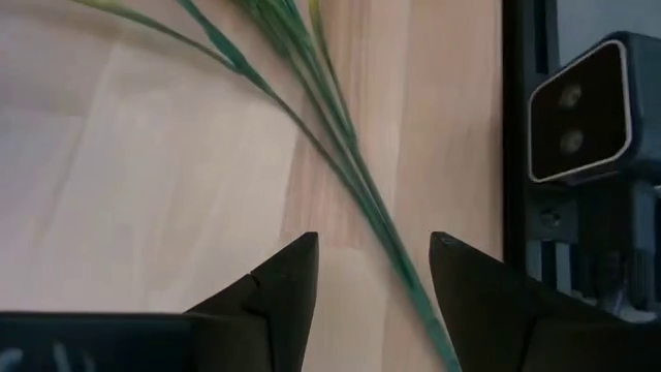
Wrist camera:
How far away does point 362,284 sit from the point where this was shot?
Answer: 138 mm
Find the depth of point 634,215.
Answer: 106 mm
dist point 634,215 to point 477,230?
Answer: 54 mm
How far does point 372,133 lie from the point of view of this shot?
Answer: 155 mm
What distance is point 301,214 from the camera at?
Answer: 144 mm
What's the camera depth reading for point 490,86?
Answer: 166 mm
